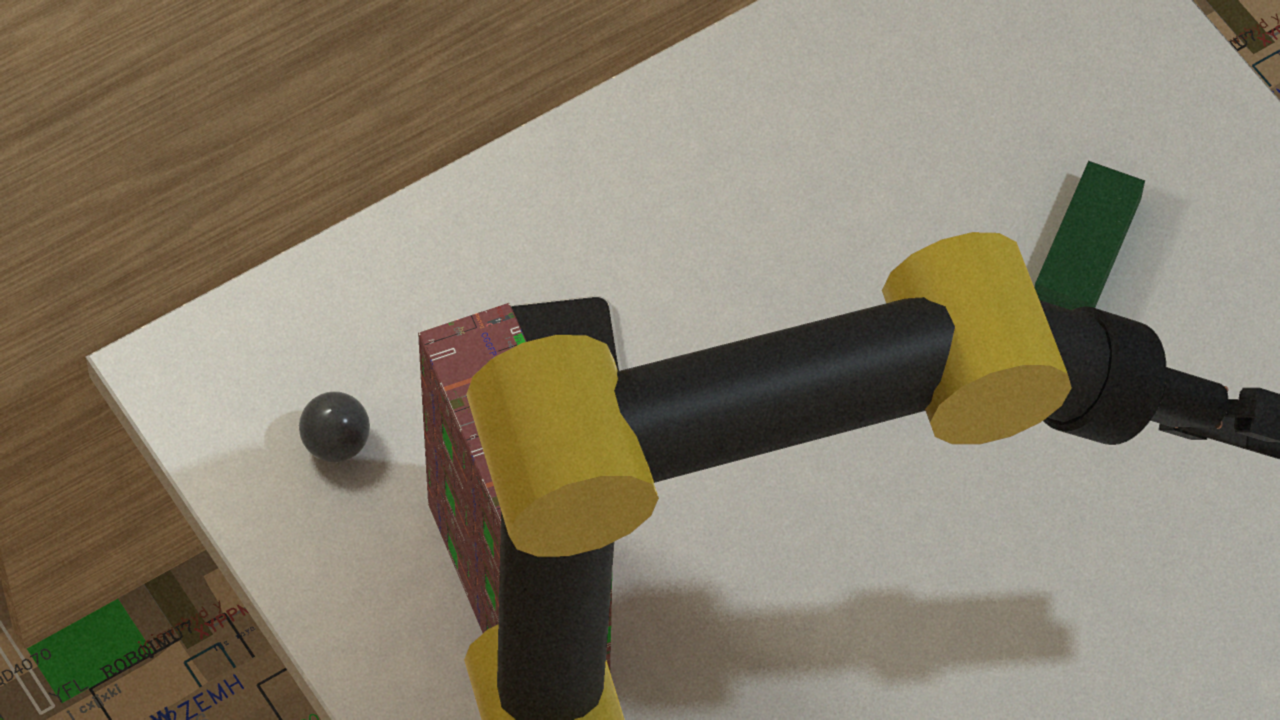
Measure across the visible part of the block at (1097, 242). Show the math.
Actual span ~ 4.1 cm
Opposite edges: (1060, 226), (1118, 251)
Span in the image = sqrt((1118 - 1060)**2 + (251 - 226)**2) = 63 px
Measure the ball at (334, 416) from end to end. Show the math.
Actual span ~ 4.5 cm
Opposite edges: (334, 391), (334, 462)
Span in the image = 462 - 391 = 71 px
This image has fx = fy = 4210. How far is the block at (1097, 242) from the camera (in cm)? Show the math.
Depth = focal length * actual span / span in the image = 4210 * 4.1 / 63 = 274.0 cm
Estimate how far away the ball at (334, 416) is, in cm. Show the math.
Depth = focal length * actual span / span in the image = 4210 * 4.5 / 71 = 266.8 cm
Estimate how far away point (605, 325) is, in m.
2.729
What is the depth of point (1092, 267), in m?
2.740
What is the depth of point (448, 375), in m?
2.470
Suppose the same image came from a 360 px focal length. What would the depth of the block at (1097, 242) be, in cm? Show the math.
Depth = focal length * actual span / span in the image = 360 * 4.1 / 63 = 23.4 cm
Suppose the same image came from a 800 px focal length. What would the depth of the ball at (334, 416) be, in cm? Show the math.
Depth = focal length * actual span / span in the image = 800 * 4.5 / 71 = 50.7 cm
